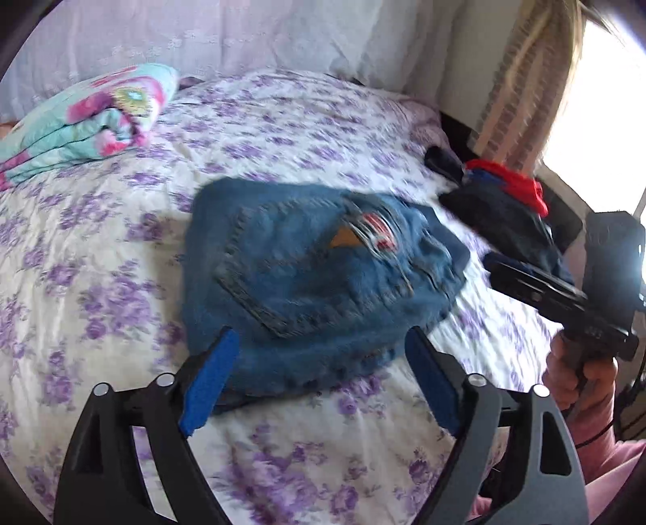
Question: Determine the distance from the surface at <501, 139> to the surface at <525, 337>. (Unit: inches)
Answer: 29.7

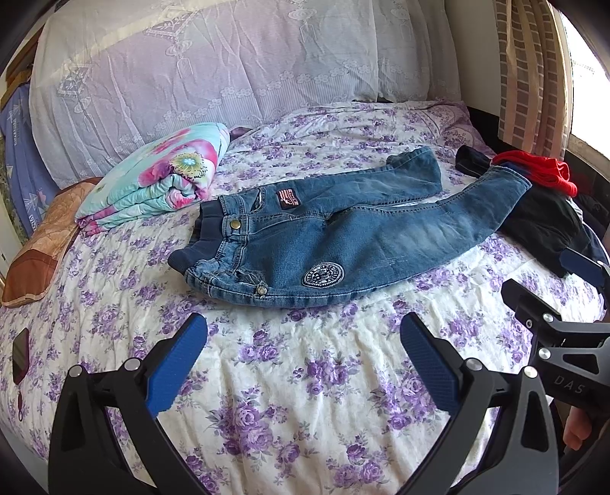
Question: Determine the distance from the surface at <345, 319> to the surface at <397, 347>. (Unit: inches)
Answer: 2.6

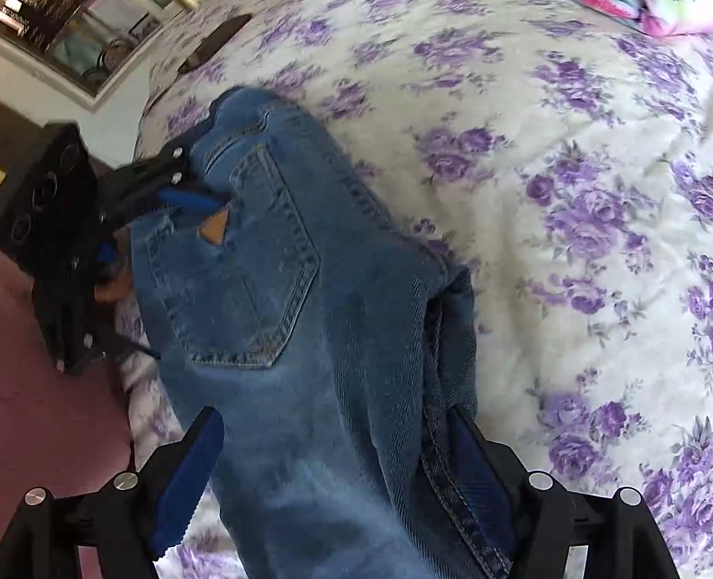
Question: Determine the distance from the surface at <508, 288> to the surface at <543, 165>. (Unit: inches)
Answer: 3.1

